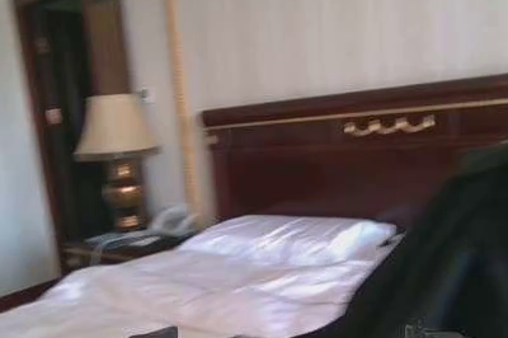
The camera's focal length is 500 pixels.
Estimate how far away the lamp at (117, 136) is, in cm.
268.8
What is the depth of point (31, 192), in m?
3.692
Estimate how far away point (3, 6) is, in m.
3.458
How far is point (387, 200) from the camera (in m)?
2.047
